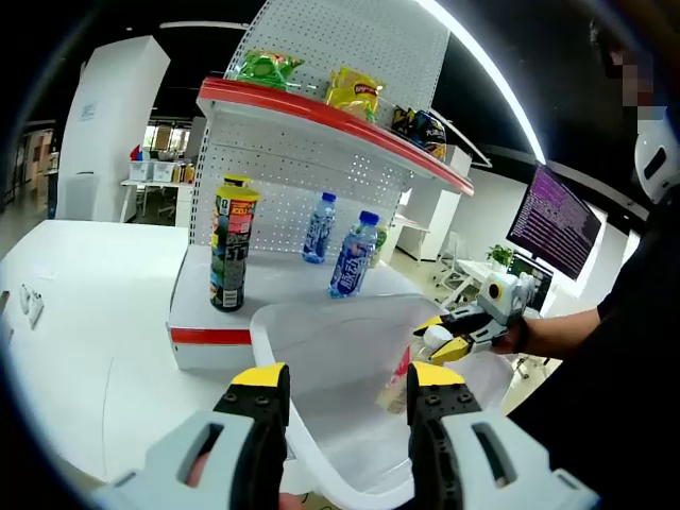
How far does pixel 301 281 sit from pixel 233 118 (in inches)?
18.42

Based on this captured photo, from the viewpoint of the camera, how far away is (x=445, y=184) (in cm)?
62.0

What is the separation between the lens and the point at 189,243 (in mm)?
535

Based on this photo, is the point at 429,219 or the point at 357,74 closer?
the point at 357,74

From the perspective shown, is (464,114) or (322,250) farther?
(464,114)

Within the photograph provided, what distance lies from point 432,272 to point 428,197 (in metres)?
1.56

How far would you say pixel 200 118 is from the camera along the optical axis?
3.43 meters

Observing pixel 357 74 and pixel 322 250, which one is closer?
pixel 357 74

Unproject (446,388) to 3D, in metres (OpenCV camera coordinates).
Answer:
(0.041, 0.053, 0.074)

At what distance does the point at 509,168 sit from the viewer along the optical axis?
3.70 meters

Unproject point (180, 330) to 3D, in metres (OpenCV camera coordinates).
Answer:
(-0.263, 0.115, 0.267)

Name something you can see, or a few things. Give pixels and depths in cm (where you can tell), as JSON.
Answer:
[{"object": "small green bottle", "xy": [379, 242]}, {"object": "monitor", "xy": [561, 218]}, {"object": "red-edged top shelf", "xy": [319, 112], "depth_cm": 29.7}, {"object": "tall snack can", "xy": [232, 250], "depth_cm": 30.8}]

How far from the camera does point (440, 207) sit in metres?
4.21

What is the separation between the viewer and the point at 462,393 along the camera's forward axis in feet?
0.22

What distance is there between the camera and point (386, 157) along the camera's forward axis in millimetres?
632

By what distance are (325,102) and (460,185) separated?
415 millimetres

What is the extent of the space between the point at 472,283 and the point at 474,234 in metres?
2.69

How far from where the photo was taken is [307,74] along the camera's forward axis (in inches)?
18.69
